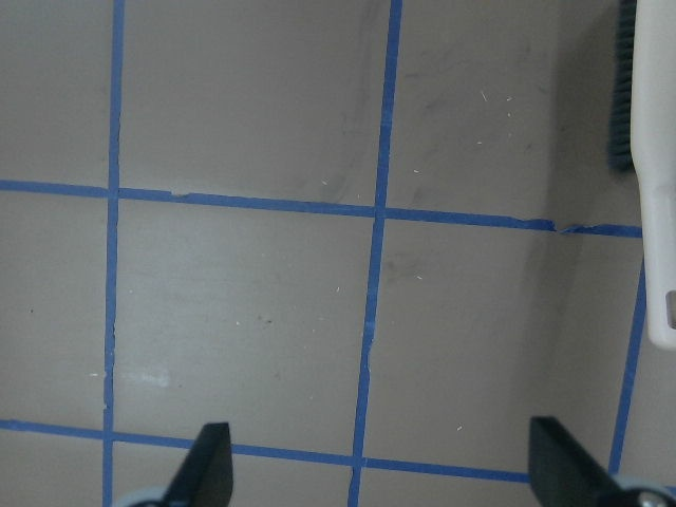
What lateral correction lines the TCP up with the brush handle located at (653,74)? Estimate: 21.7 cm to the right.
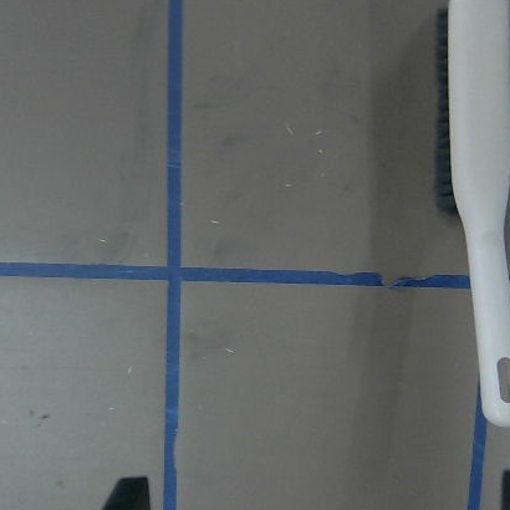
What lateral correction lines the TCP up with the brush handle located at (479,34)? Estimate: 11.1 cm to the right.
